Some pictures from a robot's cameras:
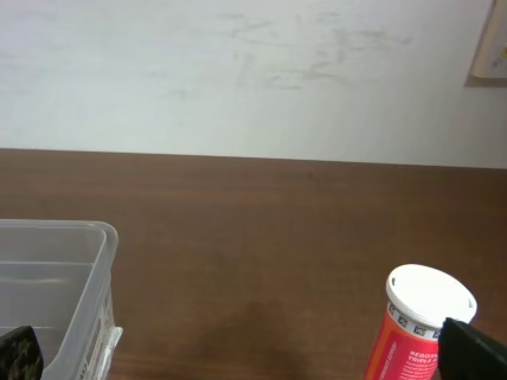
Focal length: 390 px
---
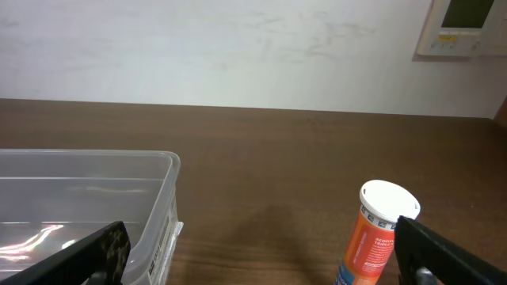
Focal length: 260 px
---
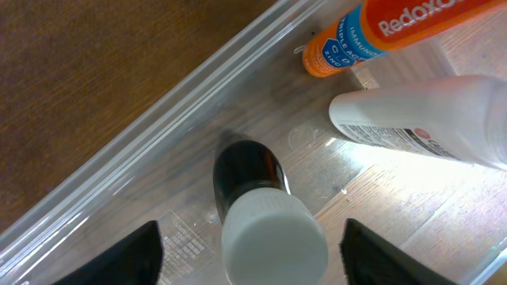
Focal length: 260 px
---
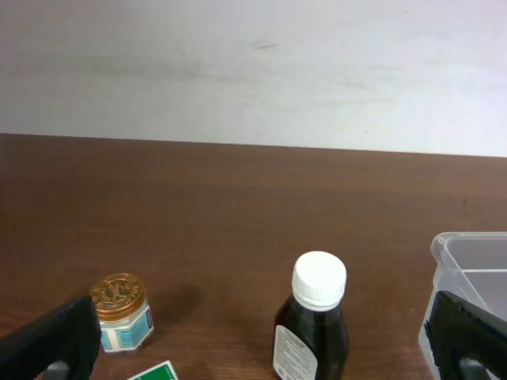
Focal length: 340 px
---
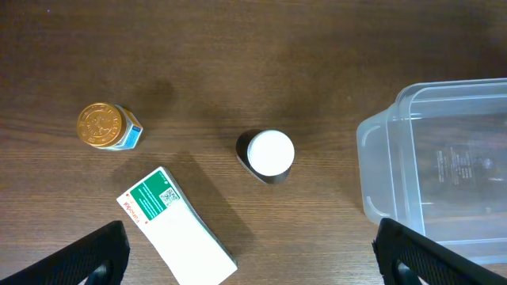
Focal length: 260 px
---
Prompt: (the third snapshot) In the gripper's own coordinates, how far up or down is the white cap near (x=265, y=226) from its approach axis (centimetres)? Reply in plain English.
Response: It's 1.8 centimetres up.

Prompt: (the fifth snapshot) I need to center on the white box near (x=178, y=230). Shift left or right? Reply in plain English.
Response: Pretty sure it's left.

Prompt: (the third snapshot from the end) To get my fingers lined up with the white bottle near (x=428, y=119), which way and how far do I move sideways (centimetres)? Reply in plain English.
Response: It comes to 7.3 centimetres right.

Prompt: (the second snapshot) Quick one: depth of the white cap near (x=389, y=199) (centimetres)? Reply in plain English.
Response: Maybe 15.8 centimetres.

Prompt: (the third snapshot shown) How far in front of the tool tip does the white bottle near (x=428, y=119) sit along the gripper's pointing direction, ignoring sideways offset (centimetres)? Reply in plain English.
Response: Close to 2.9 centimetres.

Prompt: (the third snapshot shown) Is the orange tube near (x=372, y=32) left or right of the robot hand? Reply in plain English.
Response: Right.

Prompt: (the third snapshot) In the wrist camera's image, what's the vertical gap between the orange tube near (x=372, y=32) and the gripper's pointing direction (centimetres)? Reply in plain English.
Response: Approximately 6.6 centimetres up.

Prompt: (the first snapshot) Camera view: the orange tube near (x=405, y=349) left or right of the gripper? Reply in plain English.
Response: Looks like right.

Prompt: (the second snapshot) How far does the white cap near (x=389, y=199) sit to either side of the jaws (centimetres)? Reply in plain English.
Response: That's 8.6 centimetres right.

